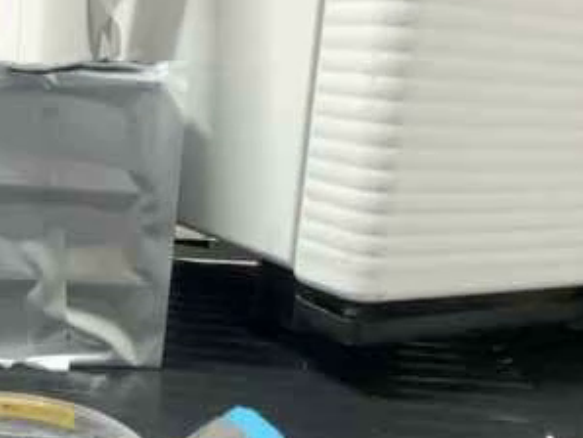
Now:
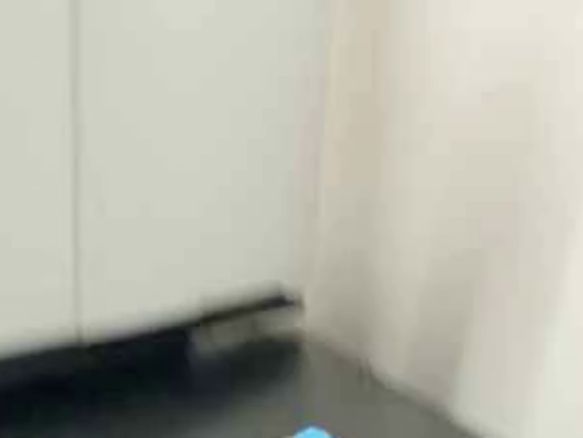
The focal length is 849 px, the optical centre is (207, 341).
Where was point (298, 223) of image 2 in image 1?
out of view
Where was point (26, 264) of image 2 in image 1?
[575, 193]
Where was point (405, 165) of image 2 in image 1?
out of view
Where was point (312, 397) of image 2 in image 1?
out of view
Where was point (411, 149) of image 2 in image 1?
out of view
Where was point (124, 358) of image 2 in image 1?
out of view
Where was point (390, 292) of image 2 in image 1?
out of view
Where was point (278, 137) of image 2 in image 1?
out of view
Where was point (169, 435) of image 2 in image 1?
out of view
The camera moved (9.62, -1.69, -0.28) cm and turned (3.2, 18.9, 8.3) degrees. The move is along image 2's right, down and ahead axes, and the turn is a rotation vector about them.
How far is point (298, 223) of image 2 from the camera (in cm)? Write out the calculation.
In image 1: out of view, so can't triangulate
Depth by eye ≈ 51.5 cm
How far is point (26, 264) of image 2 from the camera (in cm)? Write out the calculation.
In image 1: (575, 193)
Lens distortion: small
Without the rotation = (575, 193) rotated by (-3.2, -18.9, -8.3) degrees = (254, 223)
Parallax in x = 254 - 26 = 228 px
Pixels from centre = 254 - 207 = 47 px
Depth = (focal length · move right - pixels from centre · move ahead) / parallax = (849 · 9.62 - 47 · (-0.28)) / 228 = (8167.38 - (-13.16)) / 228 = 8180.54 / 228 = 35.9 cm
